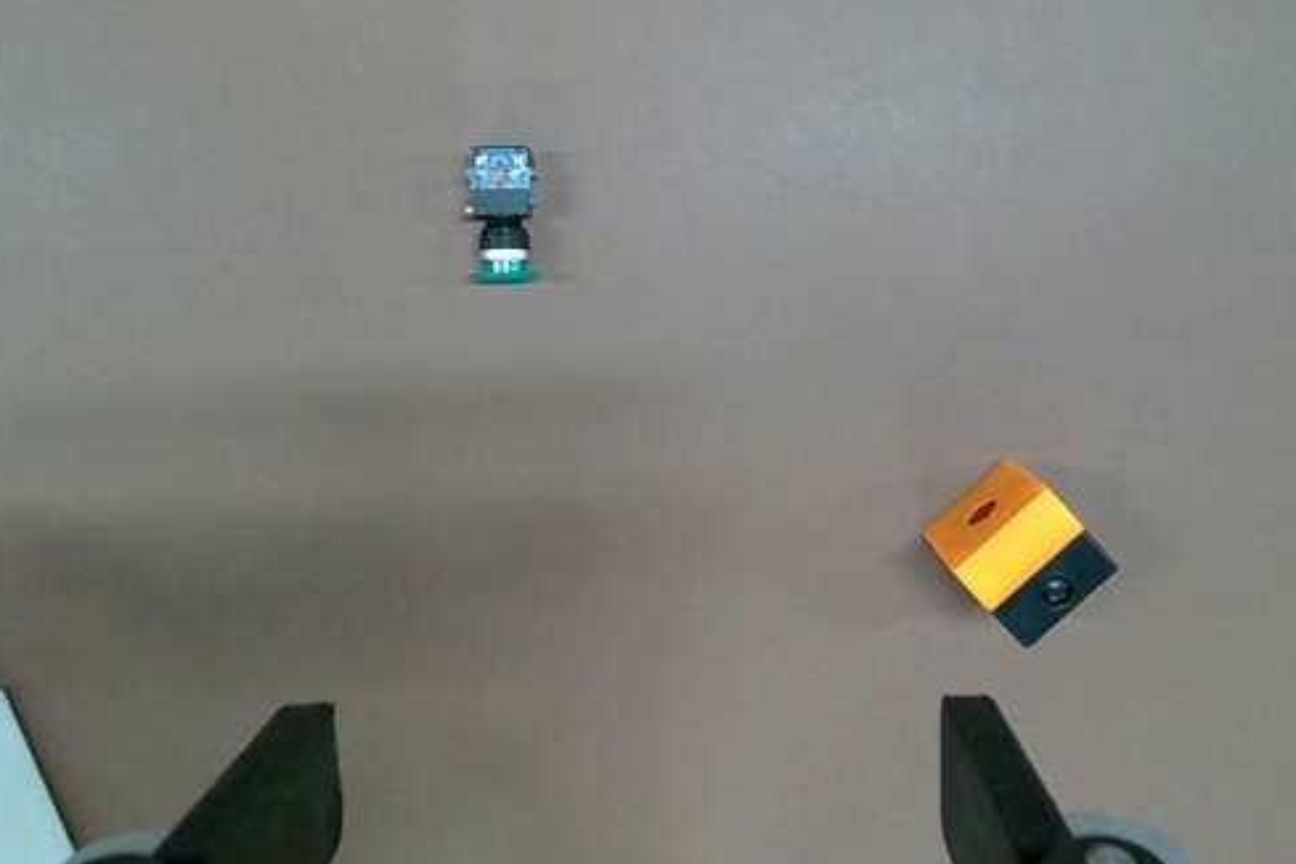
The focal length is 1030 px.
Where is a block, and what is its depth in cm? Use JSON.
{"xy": [1011, 539], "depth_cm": 57.5}
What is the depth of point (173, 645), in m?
0.65
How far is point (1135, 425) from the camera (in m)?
0.65
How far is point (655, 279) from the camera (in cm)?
62.7
